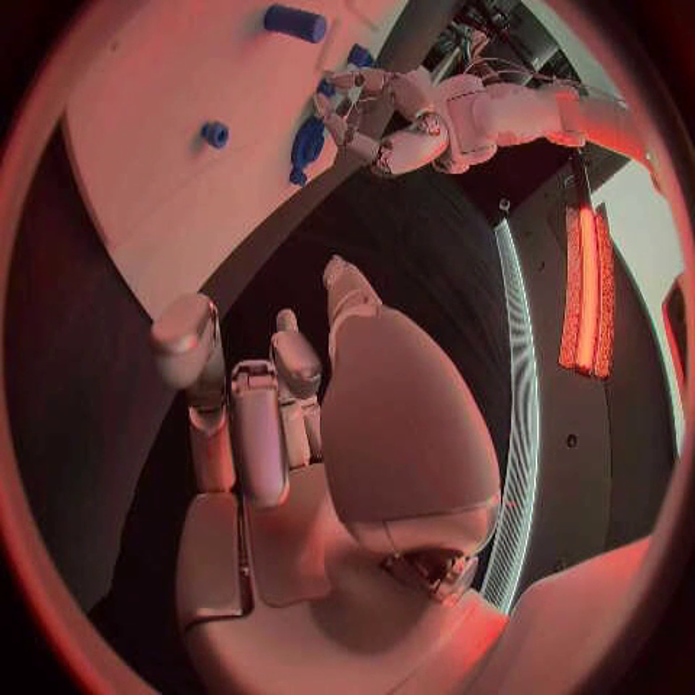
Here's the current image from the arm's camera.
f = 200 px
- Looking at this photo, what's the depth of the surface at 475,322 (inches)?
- Somewhere near 49.4 inches.
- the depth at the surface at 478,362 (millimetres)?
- 1157 millimetres.
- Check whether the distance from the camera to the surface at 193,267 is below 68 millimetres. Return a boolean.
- False
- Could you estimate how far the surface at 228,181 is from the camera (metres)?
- The camera is 0.133 metres from the surface at 228,181.
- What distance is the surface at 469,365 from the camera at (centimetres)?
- The surface at 469,365 sits about 110.8 centimetres away.
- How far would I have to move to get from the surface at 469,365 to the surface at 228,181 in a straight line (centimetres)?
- 136.4 centimetres or so.
